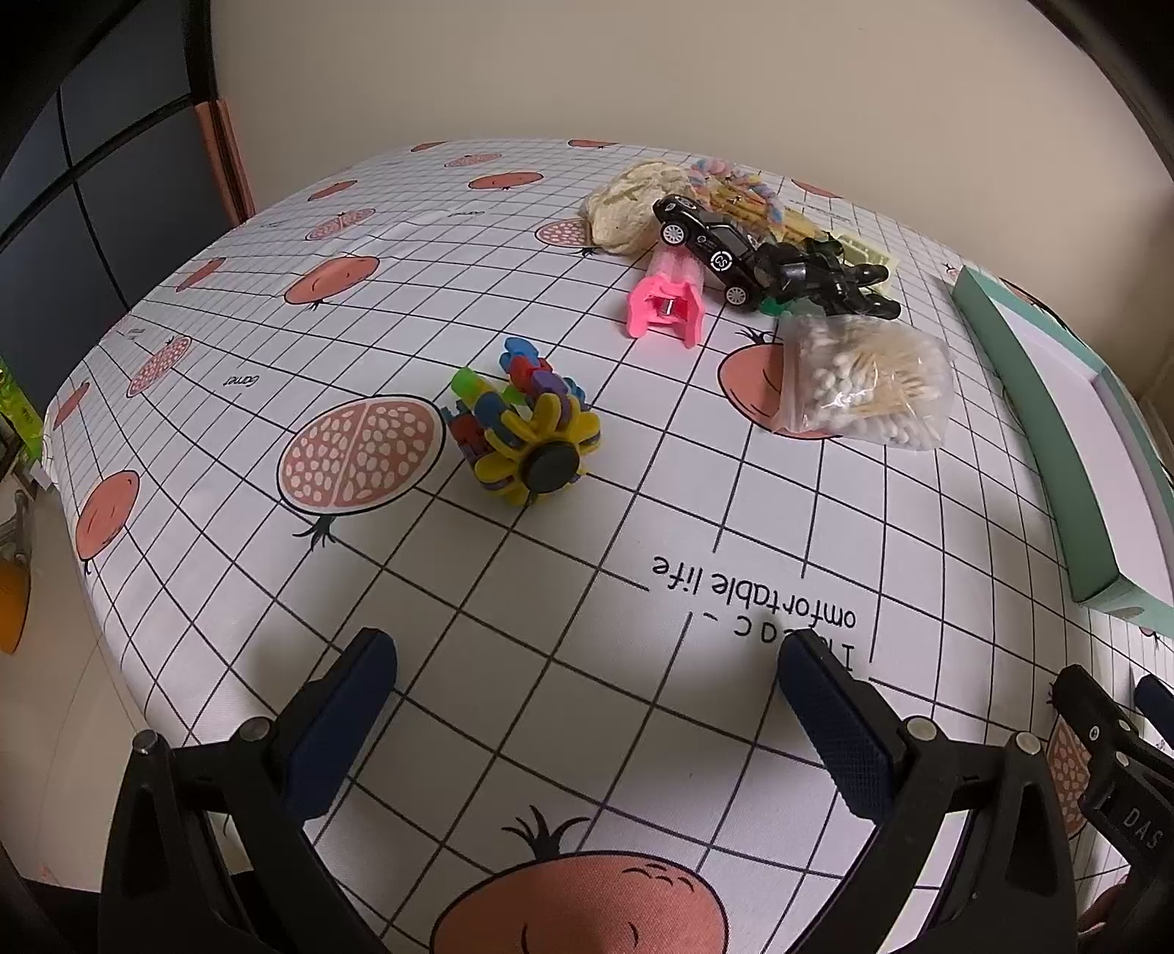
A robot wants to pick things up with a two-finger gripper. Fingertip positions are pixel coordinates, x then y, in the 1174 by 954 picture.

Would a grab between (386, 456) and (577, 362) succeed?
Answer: Yes

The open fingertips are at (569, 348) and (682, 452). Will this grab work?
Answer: No

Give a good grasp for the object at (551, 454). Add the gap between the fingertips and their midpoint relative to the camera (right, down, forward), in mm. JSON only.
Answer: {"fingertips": [[431, 483], [577, 409]], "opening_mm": 52, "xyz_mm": [-24, -19, 135]}

